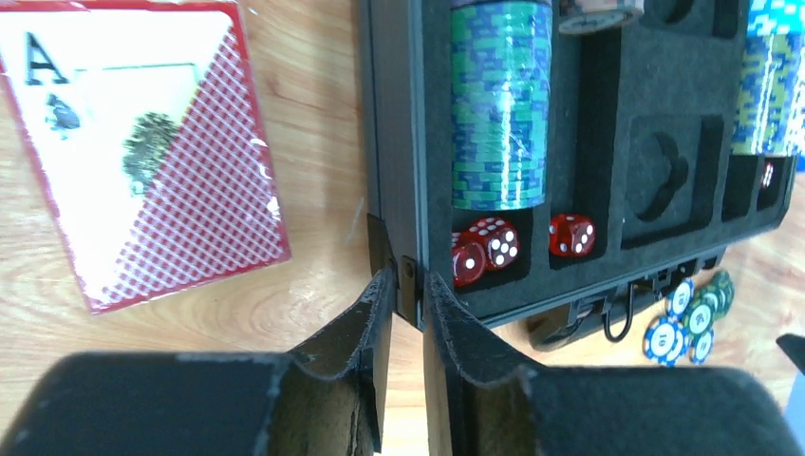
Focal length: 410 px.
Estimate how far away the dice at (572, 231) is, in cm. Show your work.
Real size ~ 2.1 cm
Opposite edges: (572, 214), (572, 256)
Apparent size = 256 - 214 = 42 px
Depth = focal length * real size / apparent size = 410 * 2.1 / 42 = 20.5 cm
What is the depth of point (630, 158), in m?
0.227
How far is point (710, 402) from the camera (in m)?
0.033
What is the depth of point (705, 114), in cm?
22.5
